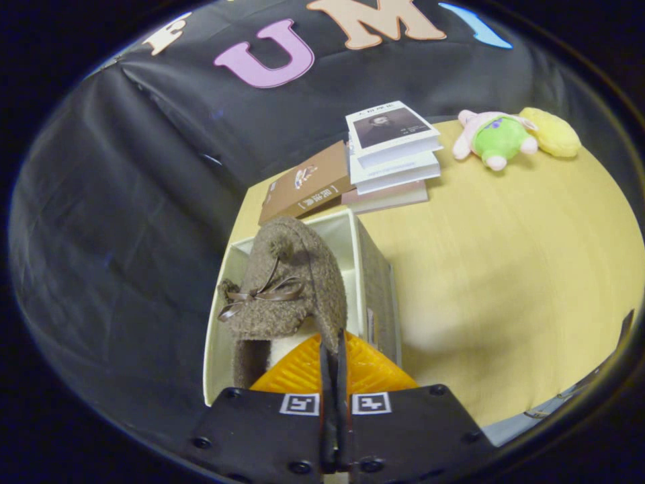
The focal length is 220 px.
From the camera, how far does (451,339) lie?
0.792 feet

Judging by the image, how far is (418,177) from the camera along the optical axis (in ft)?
1.167

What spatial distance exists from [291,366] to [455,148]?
0.517 meters

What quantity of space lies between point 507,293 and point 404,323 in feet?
0.553

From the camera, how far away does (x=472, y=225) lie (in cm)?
31.0

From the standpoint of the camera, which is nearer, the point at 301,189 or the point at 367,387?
the point at 367,387

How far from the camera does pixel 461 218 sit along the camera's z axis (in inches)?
12.91

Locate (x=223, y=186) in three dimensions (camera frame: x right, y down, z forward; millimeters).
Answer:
(-419, -269, 838)

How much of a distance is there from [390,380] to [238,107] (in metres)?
0.904

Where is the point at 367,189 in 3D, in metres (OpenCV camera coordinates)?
(0.083, -0.113, 0.399)

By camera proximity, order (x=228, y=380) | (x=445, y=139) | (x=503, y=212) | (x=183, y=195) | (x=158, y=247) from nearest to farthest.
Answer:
(x=228, y=380) → (x=503, y=212) → (x=445, y=139) → (x=158, y=247) → (x=183, y=195)

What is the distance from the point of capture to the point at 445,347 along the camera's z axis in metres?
0.239

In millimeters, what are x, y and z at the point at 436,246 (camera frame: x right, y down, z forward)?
(185, 7, 327)

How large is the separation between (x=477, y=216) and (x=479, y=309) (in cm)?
18.2

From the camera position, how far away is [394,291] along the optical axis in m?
0.318

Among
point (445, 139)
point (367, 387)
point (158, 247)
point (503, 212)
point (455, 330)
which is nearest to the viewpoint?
point (367, 387)

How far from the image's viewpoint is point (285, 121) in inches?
26.85

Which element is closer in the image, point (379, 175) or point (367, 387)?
point (367, 387)

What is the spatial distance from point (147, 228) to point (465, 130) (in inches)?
36.07

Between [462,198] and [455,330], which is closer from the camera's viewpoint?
[455,330]

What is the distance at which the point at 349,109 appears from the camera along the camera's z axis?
0.627m

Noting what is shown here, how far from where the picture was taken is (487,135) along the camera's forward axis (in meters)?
0.289

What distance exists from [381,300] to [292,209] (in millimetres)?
327
